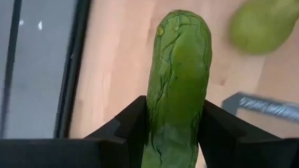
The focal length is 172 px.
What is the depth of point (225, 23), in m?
0.264
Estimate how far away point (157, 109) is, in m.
0.083
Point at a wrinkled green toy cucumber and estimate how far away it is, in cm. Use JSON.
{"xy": [177, 84], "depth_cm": 7.8}
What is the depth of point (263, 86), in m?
0.260
